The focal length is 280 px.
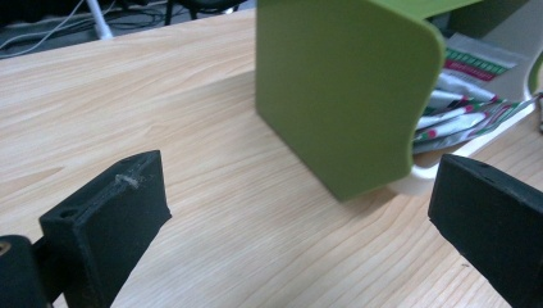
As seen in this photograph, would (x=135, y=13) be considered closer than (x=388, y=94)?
No

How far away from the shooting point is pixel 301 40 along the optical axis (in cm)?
16.8

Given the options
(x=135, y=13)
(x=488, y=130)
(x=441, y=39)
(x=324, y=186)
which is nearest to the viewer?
(x=441, y=39)

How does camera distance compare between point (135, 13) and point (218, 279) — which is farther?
point (135, 13)

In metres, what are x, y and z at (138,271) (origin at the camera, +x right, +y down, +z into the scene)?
(-0.079, 0.069, 0.164)

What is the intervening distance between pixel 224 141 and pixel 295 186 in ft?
0.235

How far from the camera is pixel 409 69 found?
0.386 feet

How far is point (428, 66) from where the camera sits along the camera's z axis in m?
0.110

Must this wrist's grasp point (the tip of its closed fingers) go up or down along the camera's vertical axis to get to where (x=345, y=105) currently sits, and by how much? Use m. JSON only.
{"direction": "up", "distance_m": 0.035}

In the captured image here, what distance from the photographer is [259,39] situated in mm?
205

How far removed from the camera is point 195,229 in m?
0.183

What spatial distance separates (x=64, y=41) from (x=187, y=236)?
1875 mm

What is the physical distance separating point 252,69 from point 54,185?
0.209m

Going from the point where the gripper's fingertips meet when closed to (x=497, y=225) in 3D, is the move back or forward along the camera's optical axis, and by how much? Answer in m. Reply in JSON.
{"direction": "back", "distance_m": 0.049}

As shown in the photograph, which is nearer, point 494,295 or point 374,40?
point 374,40

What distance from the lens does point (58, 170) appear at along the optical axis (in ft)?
0.679

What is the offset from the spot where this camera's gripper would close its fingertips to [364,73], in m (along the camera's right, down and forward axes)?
(0.037, -0.047, 0.025)

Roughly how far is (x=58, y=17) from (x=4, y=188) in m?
1.927

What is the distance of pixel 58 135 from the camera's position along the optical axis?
0.753ft

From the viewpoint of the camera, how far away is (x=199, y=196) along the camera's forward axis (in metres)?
0.198

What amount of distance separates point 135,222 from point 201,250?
0.109 metres

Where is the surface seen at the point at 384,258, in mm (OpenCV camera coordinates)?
(72, 66, 175)

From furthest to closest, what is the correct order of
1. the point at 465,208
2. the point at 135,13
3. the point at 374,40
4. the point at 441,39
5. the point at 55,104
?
the point at 135,13 > the point at 55,104 > the point at 374,40 > the point at 441,39 > the point at 465,208

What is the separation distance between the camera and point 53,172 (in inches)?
8.09

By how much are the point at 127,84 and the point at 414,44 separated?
0.871ft

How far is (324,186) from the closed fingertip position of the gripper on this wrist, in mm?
102

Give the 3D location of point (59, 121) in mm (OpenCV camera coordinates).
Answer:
(-185, -29, 241)
